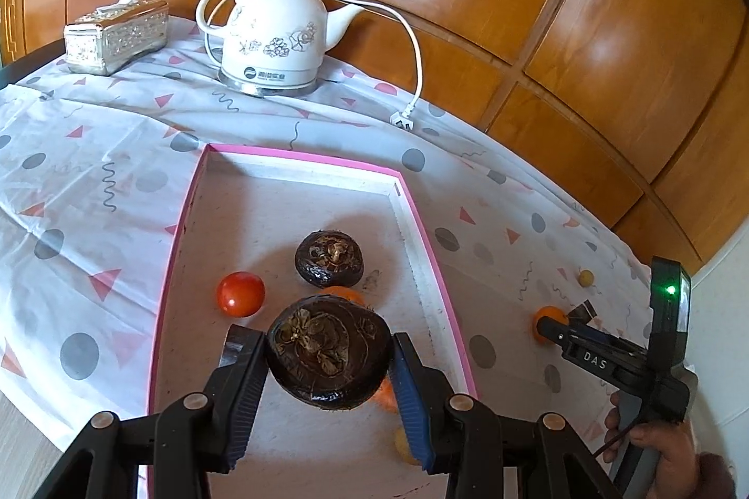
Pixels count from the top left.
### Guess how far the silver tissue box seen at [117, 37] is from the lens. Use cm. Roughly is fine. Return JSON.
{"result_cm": 33}

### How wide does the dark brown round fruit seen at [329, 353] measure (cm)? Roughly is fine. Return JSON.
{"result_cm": 4}

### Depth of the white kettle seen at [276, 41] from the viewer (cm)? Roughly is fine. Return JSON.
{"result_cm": 34}

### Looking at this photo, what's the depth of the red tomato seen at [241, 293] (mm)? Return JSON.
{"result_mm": 187}

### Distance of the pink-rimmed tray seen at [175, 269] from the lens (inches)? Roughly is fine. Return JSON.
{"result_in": 8}

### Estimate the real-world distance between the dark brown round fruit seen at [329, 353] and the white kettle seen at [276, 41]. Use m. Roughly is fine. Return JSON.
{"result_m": 0.39}

